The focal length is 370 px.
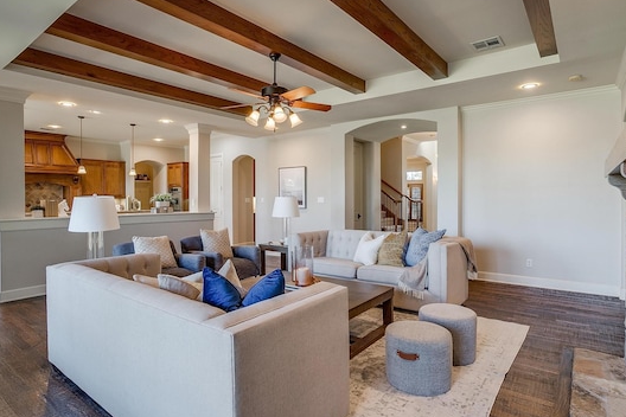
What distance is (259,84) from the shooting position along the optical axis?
4944 millimetres

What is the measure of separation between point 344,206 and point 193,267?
3276mm

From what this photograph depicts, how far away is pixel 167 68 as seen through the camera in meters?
3.89

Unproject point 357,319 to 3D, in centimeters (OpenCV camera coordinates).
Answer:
(46, 115, 389)

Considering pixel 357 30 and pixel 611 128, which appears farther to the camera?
pixel 611 128

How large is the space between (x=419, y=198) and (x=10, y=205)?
1171 centimetres

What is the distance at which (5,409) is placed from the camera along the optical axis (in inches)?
88.1

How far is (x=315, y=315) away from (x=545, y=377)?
198cm

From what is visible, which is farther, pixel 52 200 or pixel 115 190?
pixel 115 190

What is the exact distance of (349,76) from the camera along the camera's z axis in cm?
467

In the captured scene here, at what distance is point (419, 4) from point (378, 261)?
2.72 meters

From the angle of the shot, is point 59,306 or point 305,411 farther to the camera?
point 59,306

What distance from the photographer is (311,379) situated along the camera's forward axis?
5.93 ft

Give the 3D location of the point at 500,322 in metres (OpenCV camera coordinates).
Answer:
(1.86, 1.14, 3.78)

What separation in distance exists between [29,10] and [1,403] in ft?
8.64

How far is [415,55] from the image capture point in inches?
147

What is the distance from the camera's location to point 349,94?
5.21 metres

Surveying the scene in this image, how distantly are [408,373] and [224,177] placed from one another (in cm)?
739

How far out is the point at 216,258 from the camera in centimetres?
460

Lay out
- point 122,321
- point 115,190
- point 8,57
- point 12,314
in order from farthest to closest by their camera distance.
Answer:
1. point 115,190
2. point 12,314
3. point 8,57
4. point 122,321

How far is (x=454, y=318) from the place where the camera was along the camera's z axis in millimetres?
2831

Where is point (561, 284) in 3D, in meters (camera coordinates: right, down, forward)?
(3.31, 1.02, 5.08)

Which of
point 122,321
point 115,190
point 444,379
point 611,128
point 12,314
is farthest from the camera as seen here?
point 115,190
